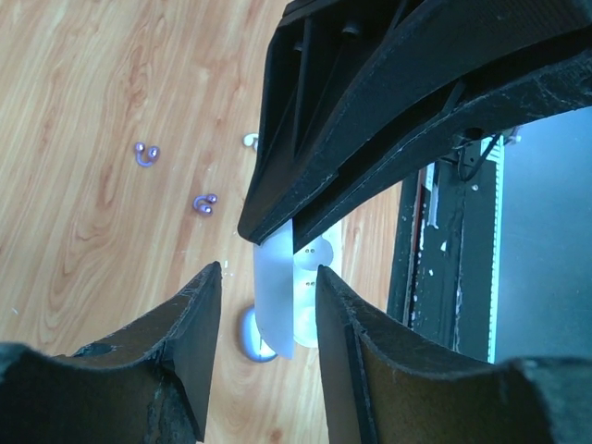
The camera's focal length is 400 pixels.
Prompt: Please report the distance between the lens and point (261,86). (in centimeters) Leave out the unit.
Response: 52.6

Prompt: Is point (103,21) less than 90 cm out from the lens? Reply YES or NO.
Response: YES

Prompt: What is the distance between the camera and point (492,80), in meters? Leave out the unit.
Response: 0.102

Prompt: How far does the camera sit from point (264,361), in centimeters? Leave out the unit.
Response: 43.1

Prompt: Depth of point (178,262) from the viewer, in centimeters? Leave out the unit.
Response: 44.4

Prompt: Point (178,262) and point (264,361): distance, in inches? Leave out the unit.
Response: 5.7

